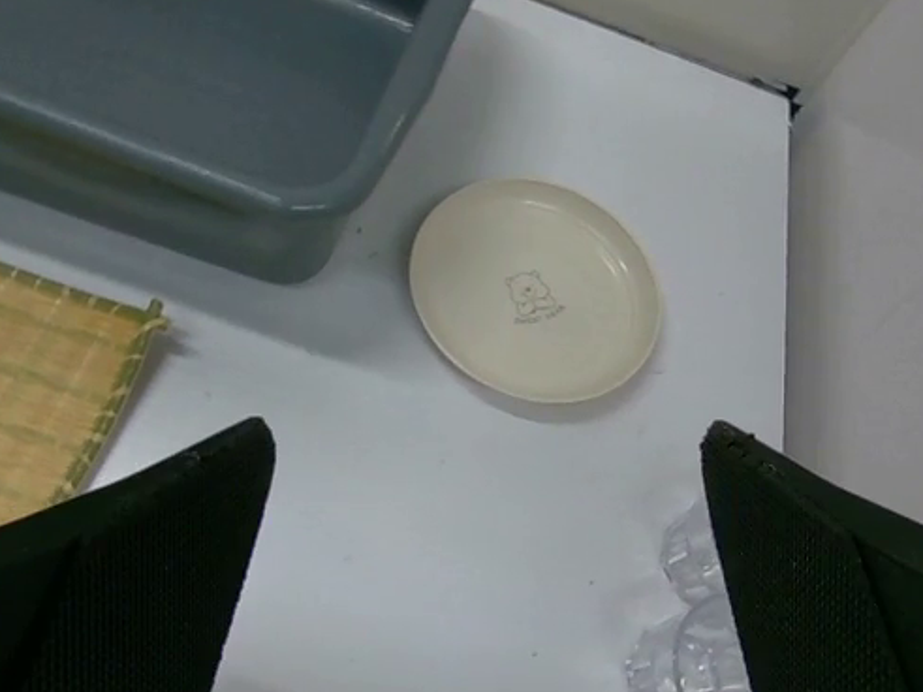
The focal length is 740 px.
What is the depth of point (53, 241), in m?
0.497
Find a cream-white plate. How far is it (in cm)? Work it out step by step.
Pixel: (538, 296)
Edge pixels: (414, 251), (658, 332)
Apparent span = sqrt((658 - 414)**2 + (332 - 251)**2) = 257 px
True span ~ 20.1 cm
Distance from the camera = focal length * true span / apparent span = 740 * 20.1 / 257 = 57.9 cm
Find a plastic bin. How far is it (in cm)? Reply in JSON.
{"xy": [200, 72], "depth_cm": 58.7}
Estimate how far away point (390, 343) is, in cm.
53.2
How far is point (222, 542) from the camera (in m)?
0.123
